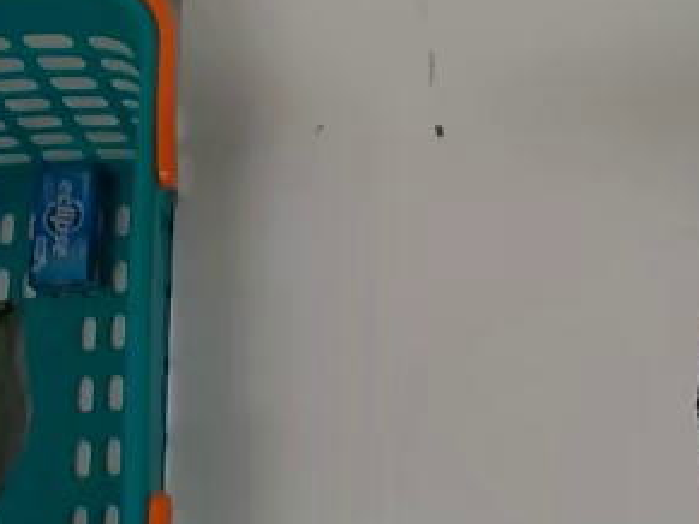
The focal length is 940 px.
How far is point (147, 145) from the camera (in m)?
0.39
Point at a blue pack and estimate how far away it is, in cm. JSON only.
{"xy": [68, 205], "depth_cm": 56.9}
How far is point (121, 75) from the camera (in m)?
0.50
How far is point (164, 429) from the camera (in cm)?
39.3
